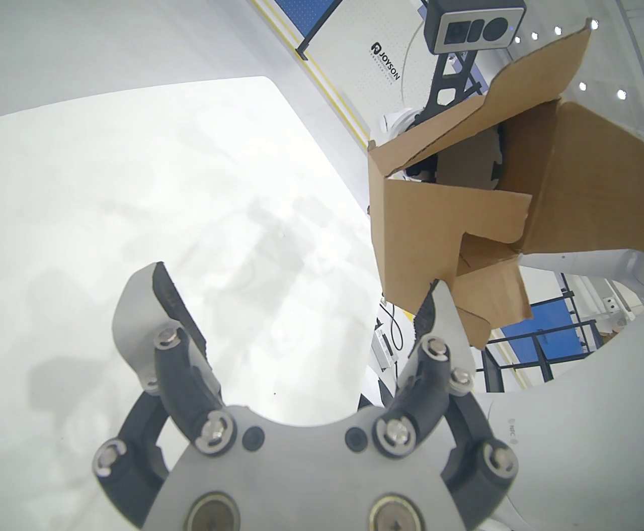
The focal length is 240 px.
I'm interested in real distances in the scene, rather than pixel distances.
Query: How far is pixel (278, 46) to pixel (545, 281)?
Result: 160.6 inches
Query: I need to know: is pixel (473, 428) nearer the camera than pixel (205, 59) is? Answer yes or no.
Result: yes
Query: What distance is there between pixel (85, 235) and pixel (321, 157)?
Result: 21.9 inches
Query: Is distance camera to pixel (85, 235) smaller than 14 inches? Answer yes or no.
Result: yes
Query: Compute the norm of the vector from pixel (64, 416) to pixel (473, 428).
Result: 10.7 inches
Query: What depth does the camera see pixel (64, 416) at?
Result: 6.7 inches
